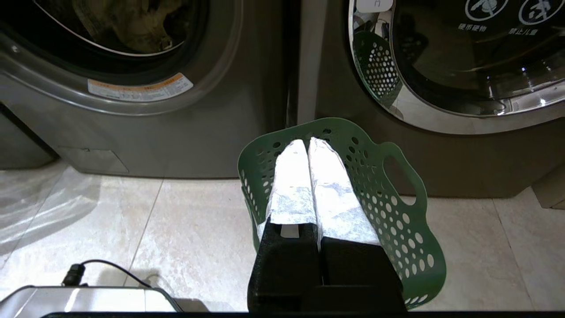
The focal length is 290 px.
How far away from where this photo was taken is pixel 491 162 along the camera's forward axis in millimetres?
718

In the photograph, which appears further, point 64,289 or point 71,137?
point 71,137

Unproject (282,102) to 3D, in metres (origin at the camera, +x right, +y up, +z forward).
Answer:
(-0.004, 0.132, 0.679)

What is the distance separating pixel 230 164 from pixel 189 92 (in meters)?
0.26

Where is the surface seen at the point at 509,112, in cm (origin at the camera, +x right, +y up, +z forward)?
(44.1, 8.9, 55.8)

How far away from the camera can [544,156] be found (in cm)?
69.9

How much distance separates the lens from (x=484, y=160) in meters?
0.71

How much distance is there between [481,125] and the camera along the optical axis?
587mm

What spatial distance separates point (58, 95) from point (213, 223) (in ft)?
1.60

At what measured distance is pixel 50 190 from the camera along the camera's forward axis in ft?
2.93

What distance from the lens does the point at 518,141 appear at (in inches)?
25.60

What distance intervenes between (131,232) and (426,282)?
753 millimetres

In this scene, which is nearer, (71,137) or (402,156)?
(402,156)

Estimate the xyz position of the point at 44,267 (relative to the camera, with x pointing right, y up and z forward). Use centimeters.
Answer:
(-63.9, -29.1, 75.5)

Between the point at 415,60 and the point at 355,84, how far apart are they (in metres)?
0.11

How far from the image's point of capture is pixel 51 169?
0.94 m

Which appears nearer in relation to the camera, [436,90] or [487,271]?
[436,90]

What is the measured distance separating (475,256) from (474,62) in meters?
0.55

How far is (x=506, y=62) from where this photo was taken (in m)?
0.50

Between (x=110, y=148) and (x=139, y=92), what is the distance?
0.754ft

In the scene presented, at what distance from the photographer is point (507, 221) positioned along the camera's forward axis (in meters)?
0.83
